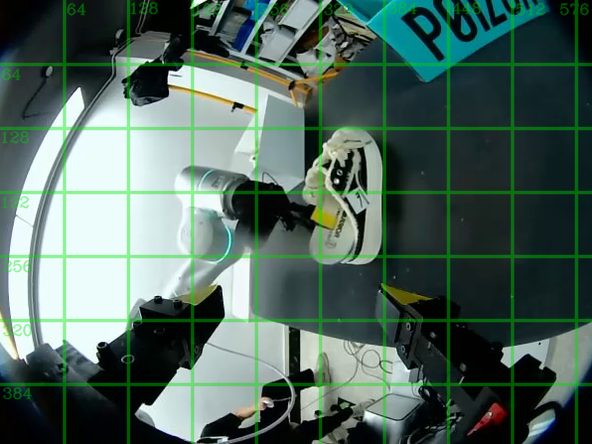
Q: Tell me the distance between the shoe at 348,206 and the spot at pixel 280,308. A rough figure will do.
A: About 16 inches
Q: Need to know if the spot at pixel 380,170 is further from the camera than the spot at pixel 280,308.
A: No
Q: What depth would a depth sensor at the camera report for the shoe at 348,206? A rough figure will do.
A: About 11 inches
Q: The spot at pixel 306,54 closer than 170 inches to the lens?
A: Yes
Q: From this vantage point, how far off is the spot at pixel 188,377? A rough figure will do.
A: About 46 inches
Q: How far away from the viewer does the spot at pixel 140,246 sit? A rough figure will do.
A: About 49 inches
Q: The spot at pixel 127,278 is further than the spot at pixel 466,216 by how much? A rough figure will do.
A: About 38 inches
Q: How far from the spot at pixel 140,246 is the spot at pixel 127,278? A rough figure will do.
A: About 11 inches
